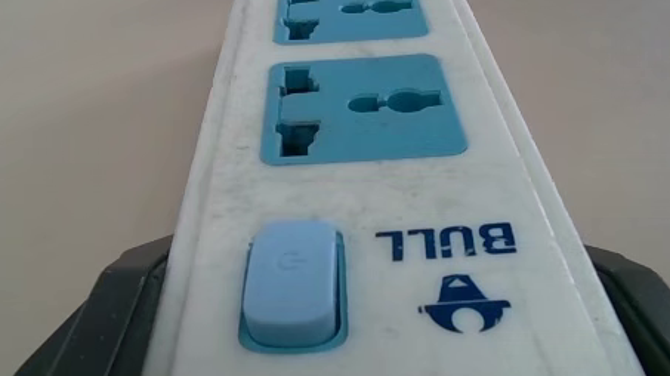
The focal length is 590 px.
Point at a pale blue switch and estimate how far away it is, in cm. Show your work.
Position in the image: (289, 298)
Edges: (246, 284), (337, 284)
Span in pixels = 337 - 246 = 91 px
Real span ≈ 1.0 cm
Distance = focal length · real span / span in pixels = 590 · 1.0 / 91 = 6.5 cm
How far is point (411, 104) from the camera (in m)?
0.104
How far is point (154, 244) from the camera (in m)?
0.083
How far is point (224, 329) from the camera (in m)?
0.066
